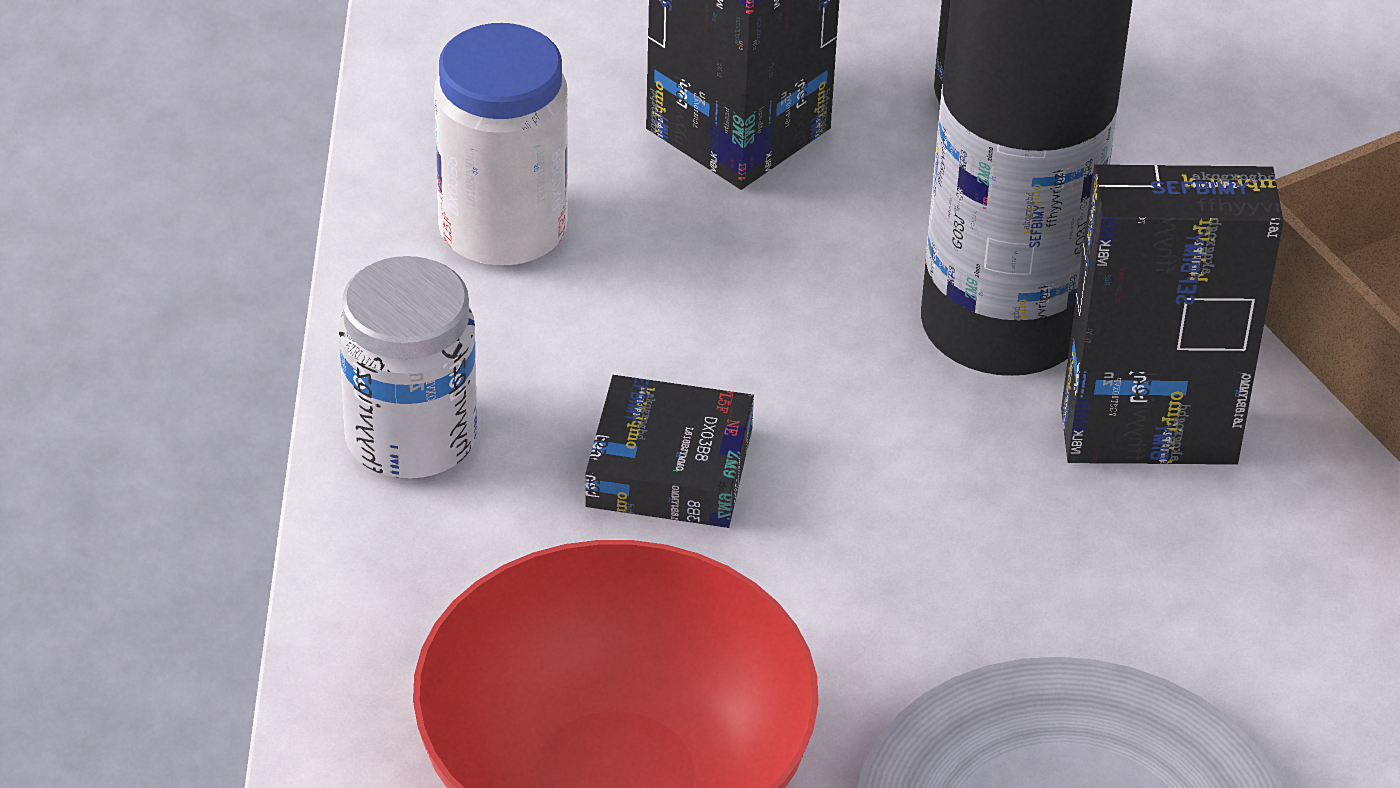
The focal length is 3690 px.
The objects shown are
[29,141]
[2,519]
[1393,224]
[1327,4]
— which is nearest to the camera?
[1393,224]

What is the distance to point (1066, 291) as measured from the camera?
6.192 ft

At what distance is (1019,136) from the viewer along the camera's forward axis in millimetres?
1804

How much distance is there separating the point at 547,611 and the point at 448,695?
7.0 centimetres

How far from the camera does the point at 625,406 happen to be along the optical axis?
185.8 centimetres

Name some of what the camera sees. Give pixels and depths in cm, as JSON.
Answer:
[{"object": "box", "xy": [669, 451], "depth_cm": 183.6}]

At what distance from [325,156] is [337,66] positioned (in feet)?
0.42

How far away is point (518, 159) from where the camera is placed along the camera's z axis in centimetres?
190.9

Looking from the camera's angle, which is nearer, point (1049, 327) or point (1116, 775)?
point (1116, 775)

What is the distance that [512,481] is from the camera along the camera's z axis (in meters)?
1.85

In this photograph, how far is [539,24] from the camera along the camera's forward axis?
211.2 centimetres

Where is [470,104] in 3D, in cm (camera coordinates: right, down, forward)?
(-11.8, -14.8, 188.8)

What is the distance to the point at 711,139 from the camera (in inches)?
79.13

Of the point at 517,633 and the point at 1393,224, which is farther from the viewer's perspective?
the point at 1393,224

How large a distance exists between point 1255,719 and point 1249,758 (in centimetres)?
4.1

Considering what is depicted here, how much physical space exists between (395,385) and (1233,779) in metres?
0.45

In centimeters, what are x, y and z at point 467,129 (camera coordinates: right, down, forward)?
(-12.0, -13.6, 189.7)

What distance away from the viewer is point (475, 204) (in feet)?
6.34
